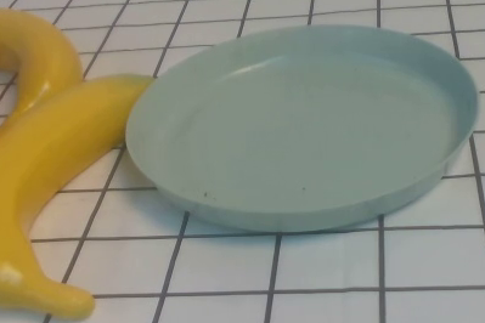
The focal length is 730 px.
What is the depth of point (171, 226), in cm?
35.7
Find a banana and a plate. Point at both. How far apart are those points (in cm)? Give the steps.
Banana: pixel (3, 185), depth: about 33.2 cm
Plate: pixel (300, 129), depth: about 40.5 cm
Difference across the image: about 13.9 cm
Depth difference = 40.5 - 33.2 = 7.3 cm
Distance = sqrt(difference across the image^2 + depth difference^2) = sqrt(13.9^2 + 7.3^2) = 15.7 cm
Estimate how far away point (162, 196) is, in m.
0.375
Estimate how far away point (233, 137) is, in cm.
40.4
